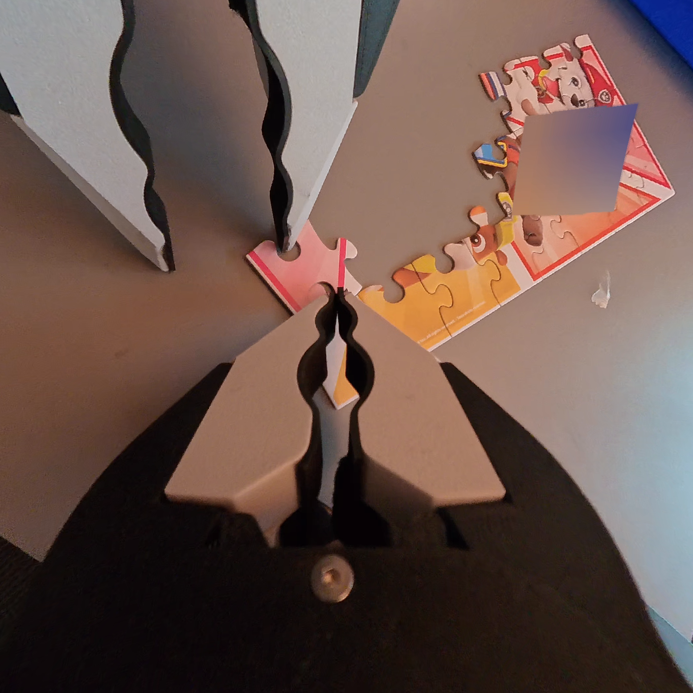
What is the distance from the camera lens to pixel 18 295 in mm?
120

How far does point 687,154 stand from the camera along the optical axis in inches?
9.54

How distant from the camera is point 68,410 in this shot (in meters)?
0.122

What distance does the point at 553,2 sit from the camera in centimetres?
22.1

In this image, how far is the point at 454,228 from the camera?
0.180m

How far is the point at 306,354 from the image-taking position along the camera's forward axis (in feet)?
0.321

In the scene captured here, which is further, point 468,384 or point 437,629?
point 468,384

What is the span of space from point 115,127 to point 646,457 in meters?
0.269

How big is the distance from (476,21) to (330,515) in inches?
10.66

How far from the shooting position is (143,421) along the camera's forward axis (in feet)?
0.421

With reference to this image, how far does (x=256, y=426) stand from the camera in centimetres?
7.7

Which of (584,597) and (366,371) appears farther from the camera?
(366,371)

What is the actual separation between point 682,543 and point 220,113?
312mm

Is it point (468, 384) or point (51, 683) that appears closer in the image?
point (51, 683)

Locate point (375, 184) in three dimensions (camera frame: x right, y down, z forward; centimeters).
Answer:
(1.3, -7.8, 16.8)

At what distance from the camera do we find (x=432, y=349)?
0.551 ft

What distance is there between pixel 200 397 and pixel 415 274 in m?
0.118

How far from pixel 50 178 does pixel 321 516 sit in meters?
0.162

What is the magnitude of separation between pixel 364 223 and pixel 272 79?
3.03 inches

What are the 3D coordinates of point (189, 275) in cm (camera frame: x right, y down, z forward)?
(-6.2, -2.8, 13.8)

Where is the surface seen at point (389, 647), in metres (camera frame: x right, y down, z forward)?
(0.005, 0.036, 0.045)
